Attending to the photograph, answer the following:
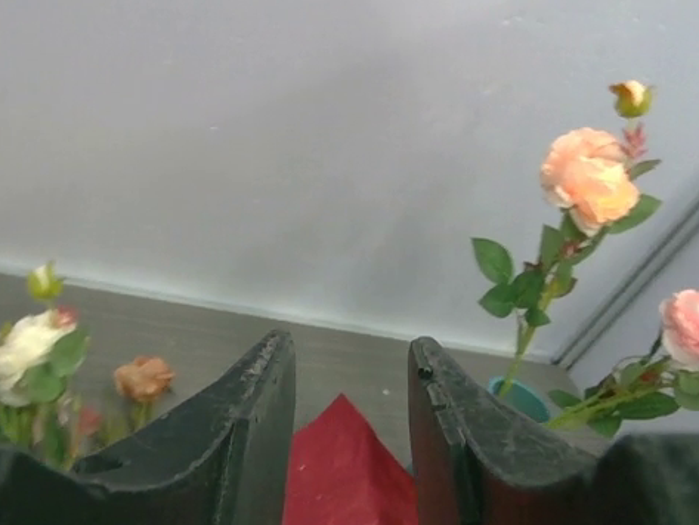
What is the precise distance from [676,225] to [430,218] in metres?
0.407

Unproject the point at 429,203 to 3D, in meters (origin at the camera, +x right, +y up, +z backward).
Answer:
(0.105, 0.077, -0.836)

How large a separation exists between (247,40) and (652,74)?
49.9 centimetres

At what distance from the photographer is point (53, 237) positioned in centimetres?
73.0

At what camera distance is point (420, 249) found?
0.882 m

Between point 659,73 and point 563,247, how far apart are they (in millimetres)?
379

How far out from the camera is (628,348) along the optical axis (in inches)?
40.16

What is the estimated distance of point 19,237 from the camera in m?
0.720

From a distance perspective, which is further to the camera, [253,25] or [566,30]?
[566,30]

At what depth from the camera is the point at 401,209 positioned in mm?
829

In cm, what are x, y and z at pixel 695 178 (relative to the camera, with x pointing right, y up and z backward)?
(50.4, 12.3, -92.0)

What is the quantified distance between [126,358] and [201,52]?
33.5cm

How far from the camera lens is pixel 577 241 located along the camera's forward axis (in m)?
0.543

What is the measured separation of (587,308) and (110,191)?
76.1 centimetres

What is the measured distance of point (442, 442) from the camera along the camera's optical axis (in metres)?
0.084

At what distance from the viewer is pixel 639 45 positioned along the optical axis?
0.755 meters

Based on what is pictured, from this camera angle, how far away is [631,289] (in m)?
1.018

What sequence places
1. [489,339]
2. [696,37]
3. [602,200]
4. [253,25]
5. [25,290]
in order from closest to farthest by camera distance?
1. [602,200]
2. [253,25]
3. [25,290]
4. [696,37]
5. [489,339]

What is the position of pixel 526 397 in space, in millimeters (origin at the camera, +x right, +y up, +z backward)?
(169, -128, -603)

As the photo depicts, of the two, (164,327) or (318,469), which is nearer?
(318,469)

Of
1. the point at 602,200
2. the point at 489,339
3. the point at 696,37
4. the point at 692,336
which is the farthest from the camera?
the point at 489,339

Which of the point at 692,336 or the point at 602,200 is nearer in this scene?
the point at 692,336

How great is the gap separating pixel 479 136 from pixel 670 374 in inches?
15.22
